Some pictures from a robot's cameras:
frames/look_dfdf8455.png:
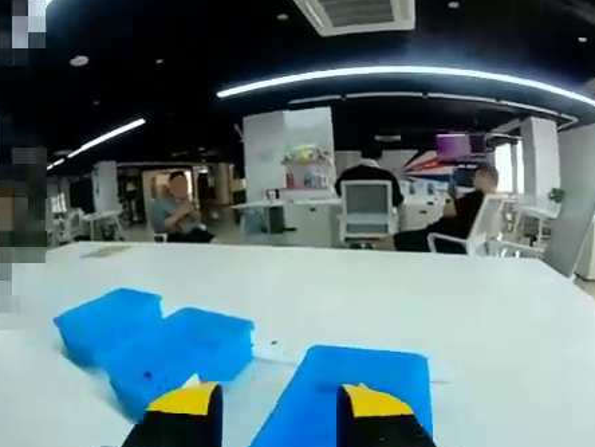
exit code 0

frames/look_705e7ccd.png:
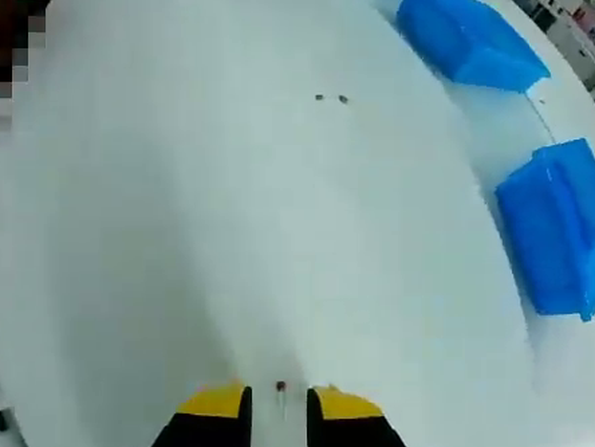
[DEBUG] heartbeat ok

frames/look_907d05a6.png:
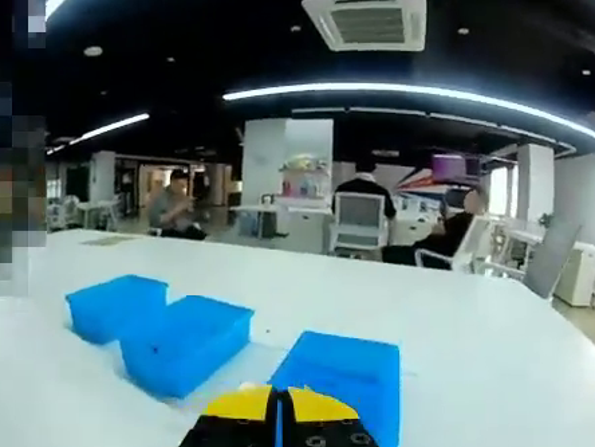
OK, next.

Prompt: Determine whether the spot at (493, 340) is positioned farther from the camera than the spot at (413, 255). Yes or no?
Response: No.

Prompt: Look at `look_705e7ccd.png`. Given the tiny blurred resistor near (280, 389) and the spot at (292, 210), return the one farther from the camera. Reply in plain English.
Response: The spot at (292, 210) is the farther one.

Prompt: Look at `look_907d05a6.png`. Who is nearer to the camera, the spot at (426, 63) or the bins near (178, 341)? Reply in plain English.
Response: Pretty sure it's the bins near (178, 341).

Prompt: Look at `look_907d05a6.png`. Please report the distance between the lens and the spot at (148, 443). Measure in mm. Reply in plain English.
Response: Around 177 millimetres.

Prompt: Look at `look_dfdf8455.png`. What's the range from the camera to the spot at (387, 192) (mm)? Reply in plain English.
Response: I'd estimate 2354 millimetres.

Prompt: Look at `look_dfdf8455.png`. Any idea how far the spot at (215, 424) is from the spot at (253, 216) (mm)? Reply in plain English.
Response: Roughly 4065 millimetres in a straight line.

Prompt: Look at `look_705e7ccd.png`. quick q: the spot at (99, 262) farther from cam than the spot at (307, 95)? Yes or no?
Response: No.

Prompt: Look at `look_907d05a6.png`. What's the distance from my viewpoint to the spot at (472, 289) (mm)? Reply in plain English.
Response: Estimated at 686 millimetres.

